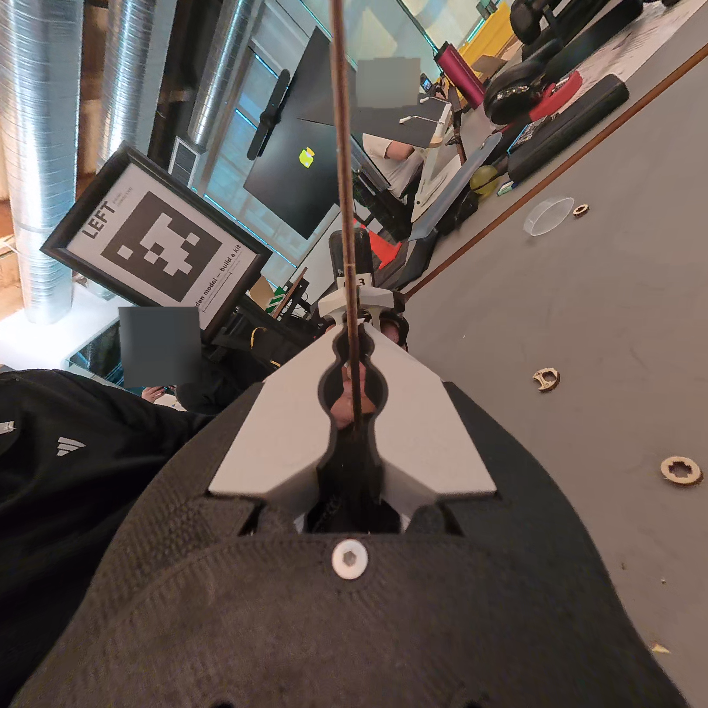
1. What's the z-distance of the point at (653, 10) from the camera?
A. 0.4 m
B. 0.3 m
A
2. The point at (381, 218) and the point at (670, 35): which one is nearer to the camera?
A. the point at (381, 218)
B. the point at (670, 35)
B
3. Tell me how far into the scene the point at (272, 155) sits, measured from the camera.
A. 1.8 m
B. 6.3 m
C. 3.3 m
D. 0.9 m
C
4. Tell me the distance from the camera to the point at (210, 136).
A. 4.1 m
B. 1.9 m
A
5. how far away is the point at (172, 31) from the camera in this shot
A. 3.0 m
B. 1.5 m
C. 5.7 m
A
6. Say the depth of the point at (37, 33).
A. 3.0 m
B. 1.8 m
B
